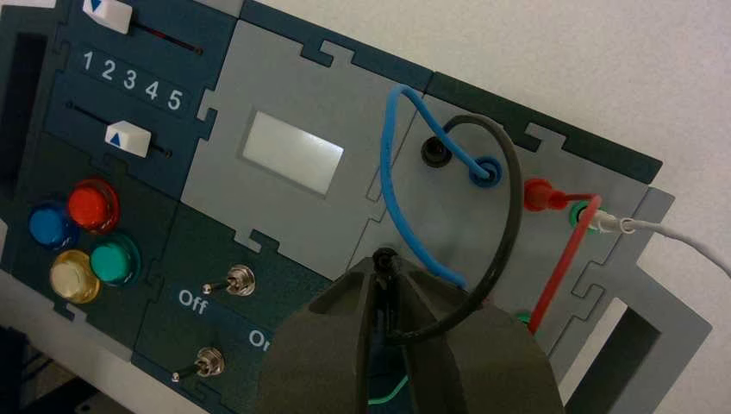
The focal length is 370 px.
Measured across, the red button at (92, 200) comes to 0.03 m.
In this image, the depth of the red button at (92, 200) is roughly 0.20 m.
